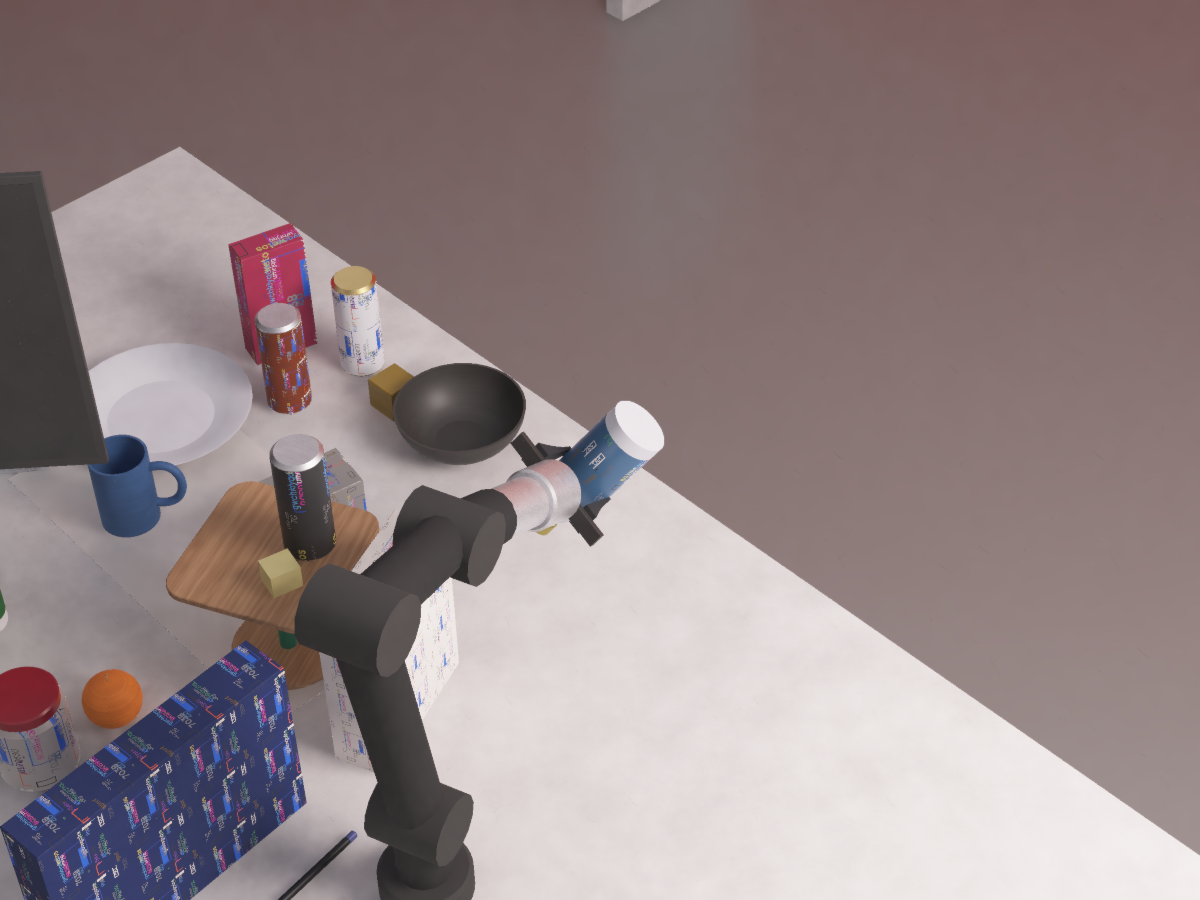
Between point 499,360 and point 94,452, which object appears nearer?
point 94,452

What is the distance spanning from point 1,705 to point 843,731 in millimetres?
836

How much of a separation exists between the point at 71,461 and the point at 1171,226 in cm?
232.7

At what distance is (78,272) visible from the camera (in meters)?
2.733

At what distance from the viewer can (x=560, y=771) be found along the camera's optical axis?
214.7cm

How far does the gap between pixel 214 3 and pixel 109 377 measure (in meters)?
2.123

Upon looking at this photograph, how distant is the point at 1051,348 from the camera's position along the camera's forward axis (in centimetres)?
366.8

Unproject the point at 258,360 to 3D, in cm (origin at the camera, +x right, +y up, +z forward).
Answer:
(-41.4, 10.9, 259.4)

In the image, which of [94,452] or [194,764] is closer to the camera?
[194,764]

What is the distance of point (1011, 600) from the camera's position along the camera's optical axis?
3.248 meters

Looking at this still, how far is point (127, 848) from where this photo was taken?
75.66 inches

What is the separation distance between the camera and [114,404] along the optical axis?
2.544 m

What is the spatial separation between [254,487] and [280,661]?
0.606 feet

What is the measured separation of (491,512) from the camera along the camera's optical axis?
1.876 m

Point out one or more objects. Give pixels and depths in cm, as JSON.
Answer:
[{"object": "jar", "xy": [35, 730], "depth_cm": 207.5}, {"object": "bottle", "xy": [612, 452], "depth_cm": 204.7}]

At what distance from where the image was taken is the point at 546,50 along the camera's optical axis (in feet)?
14.279

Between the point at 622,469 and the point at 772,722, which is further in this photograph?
the point at 772,722

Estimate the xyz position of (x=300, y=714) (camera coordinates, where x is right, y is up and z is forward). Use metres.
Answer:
(-0.308, -0.272, 2.204)
